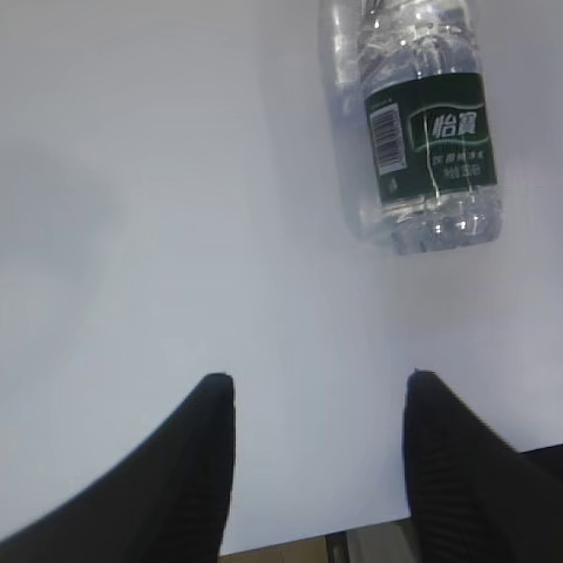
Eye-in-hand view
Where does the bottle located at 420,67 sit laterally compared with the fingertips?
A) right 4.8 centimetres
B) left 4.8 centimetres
A
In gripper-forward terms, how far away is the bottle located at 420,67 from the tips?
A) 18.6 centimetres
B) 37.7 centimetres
A
